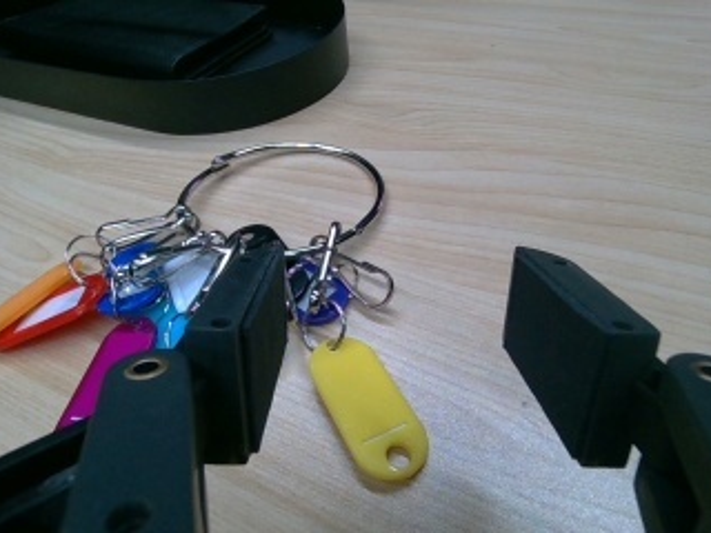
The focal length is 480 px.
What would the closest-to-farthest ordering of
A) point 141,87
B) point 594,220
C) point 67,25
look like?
point 594,220 → point 141,87 → point 67,25

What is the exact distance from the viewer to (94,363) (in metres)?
0.153

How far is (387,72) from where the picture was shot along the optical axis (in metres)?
0.294

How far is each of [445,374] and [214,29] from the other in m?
0.265

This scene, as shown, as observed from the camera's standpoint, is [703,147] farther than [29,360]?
Yes

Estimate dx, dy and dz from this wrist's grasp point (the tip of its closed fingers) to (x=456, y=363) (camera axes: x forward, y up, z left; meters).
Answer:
(0.038, -0.024, -0.022)

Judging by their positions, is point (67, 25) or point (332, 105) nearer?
point (332, 105)

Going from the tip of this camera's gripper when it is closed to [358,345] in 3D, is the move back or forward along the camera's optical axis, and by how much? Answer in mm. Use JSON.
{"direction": "forward", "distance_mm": 37}

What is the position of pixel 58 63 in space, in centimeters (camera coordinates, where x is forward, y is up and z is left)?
(32.1, 13.6, 19.8)

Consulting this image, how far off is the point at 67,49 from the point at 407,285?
0.288 m

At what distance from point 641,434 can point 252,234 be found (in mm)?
150

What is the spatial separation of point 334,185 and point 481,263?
0.077 meters

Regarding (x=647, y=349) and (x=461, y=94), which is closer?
(x=647, y=349)

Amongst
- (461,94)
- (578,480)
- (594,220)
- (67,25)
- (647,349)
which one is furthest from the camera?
(67,25)

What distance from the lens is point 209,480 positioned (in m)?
0.131

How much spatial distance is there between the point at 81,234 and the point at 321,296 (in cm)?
12.1

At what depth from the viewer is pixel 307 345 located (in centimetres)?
15.5

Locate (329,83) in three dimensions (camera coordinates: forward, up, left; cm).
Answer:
(27.8, 10.6, 1.5)

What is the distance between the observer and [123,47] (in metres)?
0.295

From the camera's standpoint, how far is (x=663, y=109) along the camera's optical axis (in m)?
0.242

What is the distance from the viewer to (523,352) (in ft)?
0.319

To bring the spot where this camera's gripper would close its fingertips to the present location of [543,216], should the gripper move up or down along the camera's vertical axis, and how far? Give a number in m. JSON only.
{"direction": "up", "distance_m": 0.027}

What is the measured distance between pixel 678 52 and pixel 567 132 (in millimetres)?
118

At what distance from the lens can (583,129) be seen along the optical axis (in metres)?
0.235

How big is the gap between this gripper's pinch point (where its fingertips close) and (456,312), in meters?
0.058

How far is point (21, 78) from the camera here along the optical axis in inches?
11.31

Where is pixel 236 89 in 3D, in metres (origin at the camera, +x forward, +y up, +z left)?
(0.242, 0.089, 0.060)
